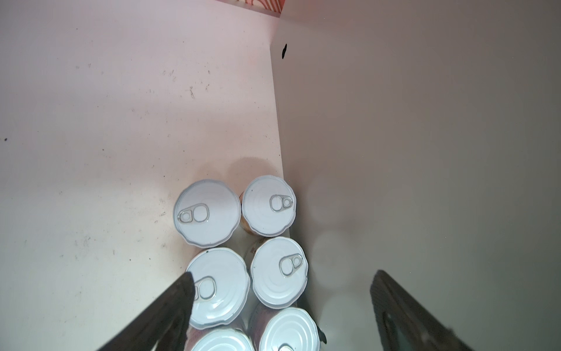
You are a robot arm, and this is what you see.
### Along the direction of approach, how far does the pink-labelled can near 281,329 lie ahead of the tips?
6cm

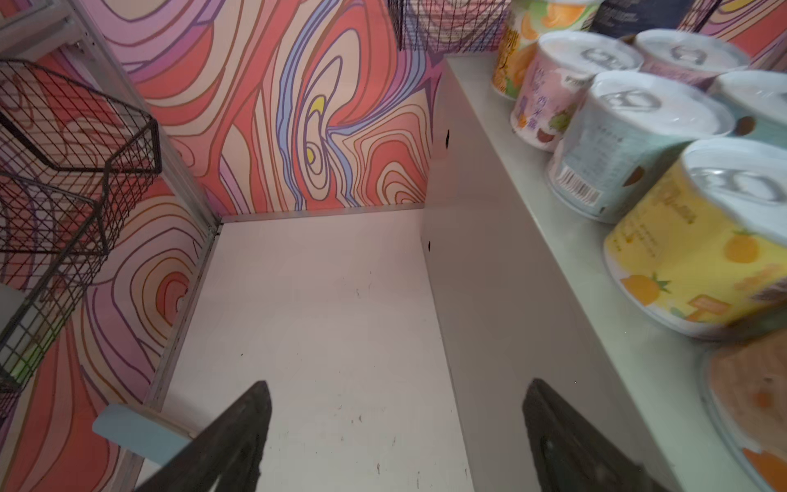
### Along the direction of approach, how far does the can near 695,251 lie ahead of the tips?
4cm

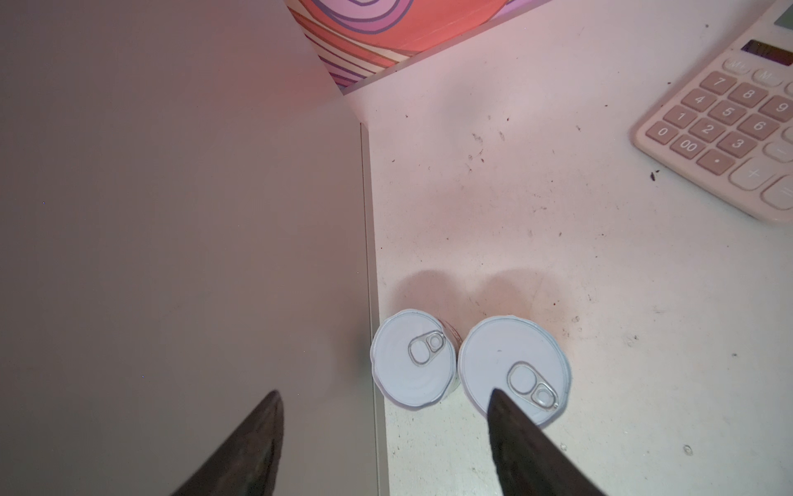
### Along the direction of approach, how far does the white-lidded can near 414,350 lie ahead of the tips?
11cm

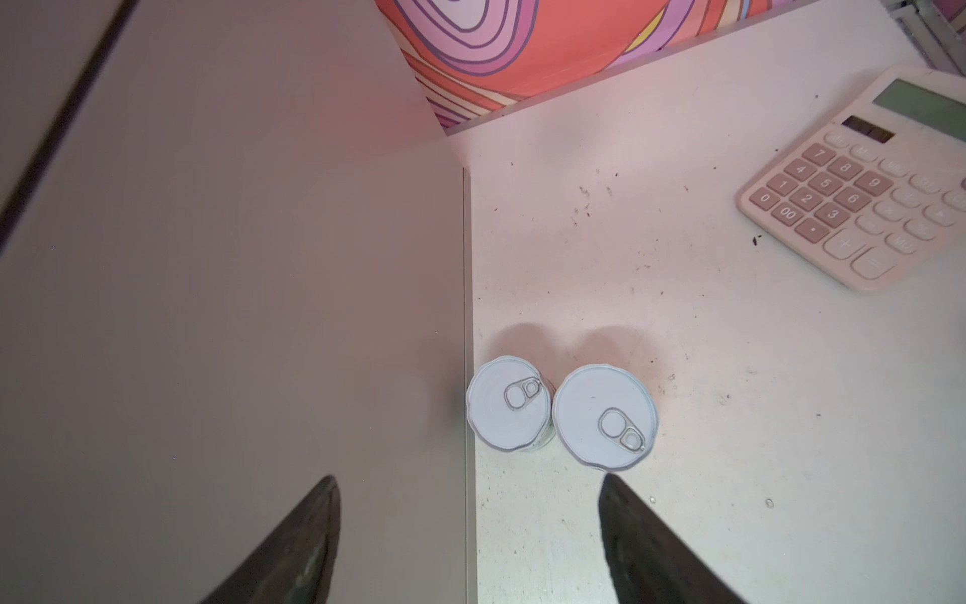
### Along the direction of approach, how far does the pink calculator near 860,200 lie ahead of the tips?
21cm

